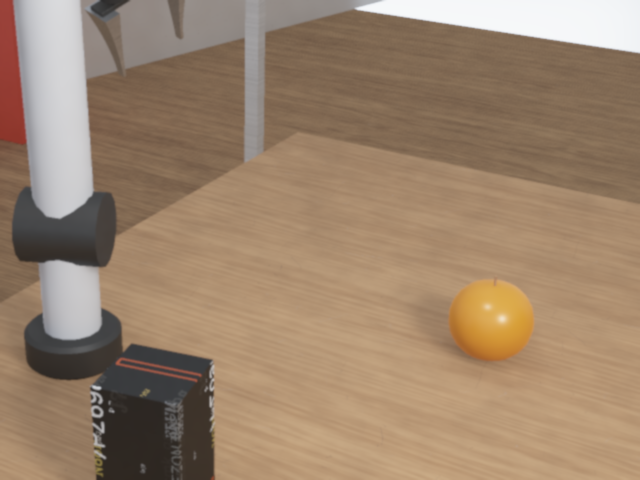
measured depth of the surface at (524, 142): 382.8cm
Euclidean distance the surface at (405, 40) to the surface at (94, 339): 423.5cm
viewer distance to the surface at (405, 40): 507.1cm
the surface at (94, 339) camera depth: 101.0cm
the surface at (583, 208) ↔ the surface at (524, 142) distance: 245.0cm
how much farther the surface at (583, 208) is than the surface at (529, 402): 42.5cm
d(the surface at (529, 402), the surface at (483, 284)): 12.3cm
the surface at (483, 284) camera depth: 105.0cm
